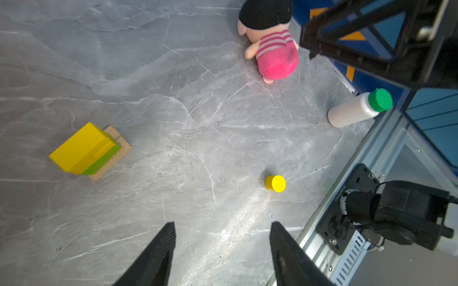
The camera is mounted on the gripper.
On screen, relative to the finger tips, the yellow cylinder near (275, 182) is higher.
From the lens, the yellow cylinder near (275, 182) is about 31.0 cm away.
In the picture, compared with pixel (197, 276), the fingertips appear higher.
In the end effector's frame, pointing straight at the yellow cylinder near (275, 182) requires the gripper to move down.
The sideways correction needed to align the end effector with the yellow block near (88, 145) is 18.0 cm left.
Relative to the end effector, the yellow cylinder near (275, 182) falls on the right.
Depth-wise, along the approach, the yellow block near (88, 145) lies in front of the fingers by 13.2 cm.
